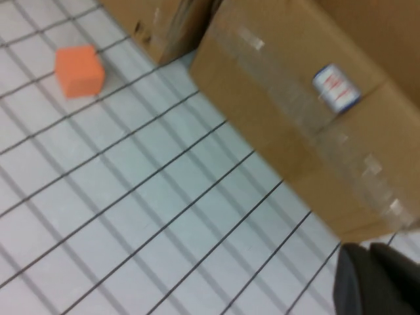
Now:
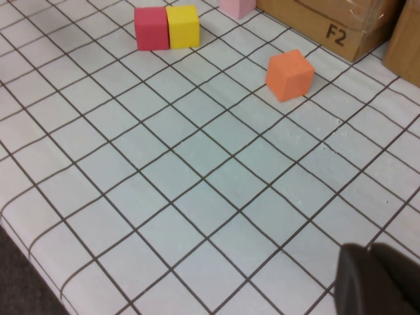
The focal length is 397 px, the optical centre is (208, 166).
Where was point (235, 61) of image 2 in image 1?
[25, 33]
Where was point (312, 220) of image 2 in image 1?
[62, 242]
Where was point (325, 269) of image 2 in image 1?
[60, 296]
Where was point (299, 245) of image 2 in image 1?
[40, 270]
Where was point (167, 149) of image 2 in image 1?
out of view
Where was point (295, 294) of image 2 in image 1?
out of view
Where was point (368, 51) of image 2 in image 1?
[175, 56]
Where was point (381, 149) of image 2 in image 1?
[157, 168]
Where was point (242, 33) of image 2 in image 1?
out of view
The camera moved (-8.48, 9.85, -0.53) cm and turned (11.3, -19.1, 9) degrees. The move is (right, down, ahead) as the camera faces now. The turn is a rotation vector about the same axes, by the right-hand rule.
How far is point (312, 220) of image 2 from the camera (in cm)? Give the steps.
Same point in image 1: (62, 242)
Lens distortion: small
Without the rotation = (62, 242) rotated by (-11.3, 19.1, -9) degrees = (216, 333)
Disparity in y = 333 - 220 = 113 px
Pixels from centre = 333 - 166 = 167 px
Depth = (focal length · move down - pixels from centre · move ahead) / disparity = (397 · 9.85 - 167 · (-0.53)) / 113 = (3910.45 - (-88.51)) / 113 = 3998.96 / 113 = 35.4 cm
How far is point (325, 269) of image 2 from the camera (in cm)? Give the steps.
Same point in image 1: (60, 296)
Lens distortion: small
Without the rotation = (60, 296) rotated by (-11.3, 19.1, -9) degrees = (220, 392)
Disparity in y = 392 - 269 = 123 px
Pixels from centre = 392 - 166 = 226 px
Depth = (focal length · move down - pixels from centre · move ahead) / disparity = (397 · 9.85 - 226 · (-0.53)) / 123 = (3910.45 - (-119.78)) / 123 = 4030.23 / 123 = 32.8 cm
